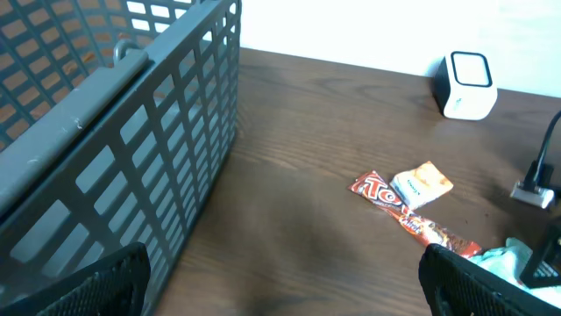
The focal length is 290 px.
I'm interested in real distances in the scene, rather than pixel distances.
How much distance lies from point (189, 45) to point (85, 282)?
0.152 meters

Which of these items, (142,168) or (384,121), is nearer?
(142,168)

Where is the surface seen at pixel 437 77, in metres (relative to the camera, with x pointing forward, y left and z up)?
(0.588, -0.323, 0.168)

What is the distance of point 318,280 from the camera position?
345 mm

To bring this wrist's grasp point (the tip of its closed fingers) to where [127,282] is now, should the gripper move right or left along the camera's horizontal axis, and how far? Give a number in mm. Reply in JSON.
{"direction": "left", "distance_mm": 47}

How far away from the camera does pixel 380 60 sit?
646 millimetres

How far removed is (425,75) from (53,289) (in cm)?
72.9

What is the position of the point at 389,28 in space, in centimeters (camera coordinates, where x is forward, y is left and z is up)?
(59.2, -22.4, 27.1)

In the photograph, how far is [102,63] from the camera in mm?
448

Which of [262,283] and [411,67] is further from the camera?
[411,67]

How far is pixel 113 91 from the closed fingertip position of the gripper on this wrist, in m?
0.099

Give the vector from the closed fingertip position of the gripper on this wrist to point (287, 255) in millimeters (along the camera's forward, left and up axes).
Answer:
(268, -7, -91)

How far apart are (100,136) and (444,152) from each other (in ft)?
1.694

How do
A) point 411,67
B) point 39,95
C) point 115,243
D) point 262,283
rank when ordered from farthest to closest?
1. point 411,67
2. point 39,95
3. point 262,283
4. point 115,243

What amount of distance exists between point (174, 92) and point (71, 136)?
104mm

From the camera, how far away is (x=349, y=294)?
0.336 metres

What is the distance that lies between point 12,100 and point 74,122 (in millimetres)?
338

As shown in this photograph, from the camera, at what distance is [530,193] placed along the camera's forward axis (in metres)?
0.348

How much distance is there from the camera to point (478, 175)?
1.518 feet

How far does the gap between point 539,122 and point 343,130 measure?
1.317ft

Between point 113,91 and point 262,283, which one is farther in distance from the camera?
point 262,283

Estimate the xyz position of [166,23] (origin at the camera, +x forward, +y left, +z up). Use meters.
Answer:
(0.377, 0.155, 0.180)

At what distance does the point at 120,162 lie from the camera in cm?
16.5

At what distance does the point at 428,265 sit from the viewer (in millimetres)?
91

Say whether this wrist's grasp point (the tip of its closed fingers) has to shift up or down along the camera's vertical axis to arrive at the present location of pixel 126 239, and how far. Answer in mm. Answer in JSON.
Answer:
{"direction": "down", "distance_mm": 23}

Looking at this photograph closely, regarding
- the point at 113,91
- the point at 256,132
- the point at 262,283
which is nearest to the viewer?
the point at 113,91

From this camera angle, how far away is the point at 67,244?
0.464 ft
